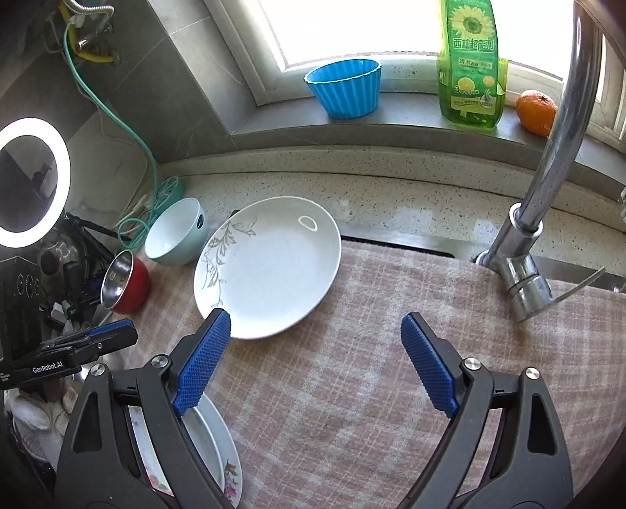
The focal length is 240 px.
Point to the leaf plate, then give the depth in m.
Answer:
(270, 266), 0.283 m

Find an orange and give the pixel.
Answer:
[536, 111]

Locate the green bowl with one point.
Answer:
[176,234]

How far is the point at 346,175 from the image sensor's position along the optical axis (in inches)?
14.66

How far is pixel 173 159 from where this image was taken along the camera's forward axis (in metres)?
0.543

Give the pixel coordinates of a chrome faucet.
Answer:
(548, 176)

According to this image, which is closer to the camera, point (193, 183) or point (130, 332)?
point (130, 332)

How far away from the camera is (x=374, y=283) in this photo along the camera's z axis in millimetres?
235

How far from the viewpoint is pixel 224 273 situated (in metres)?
0.293

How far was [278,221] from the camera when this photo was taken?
1.010 ft

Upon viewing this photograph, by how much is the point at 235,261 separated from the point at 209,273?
0.123 feet

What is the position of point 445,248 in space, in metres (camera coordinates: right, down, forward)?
(0.156, 0.001, 0.258)

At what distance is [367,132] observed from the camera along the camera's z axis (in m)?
0.304

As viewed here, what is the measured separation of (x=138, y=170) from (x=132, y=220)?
0.231 metres

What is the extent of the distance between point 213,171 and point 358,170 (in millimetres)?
342

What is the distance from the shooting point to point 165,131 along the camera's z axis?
443 millimetres

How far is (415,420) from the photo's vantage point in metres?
0.153

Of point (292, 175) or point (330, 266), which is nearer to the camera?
point (330, 266)

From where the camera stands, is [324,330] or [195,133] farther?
[195,133]

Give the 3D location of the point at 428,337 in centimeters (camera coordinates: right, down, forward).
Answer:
(4.6, 3.6, 8.4)

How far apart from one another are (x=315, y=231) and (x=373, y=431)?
218mm

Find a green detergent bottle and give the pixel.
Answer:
[469, 66]

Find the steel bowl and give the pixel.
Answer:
(125,285)
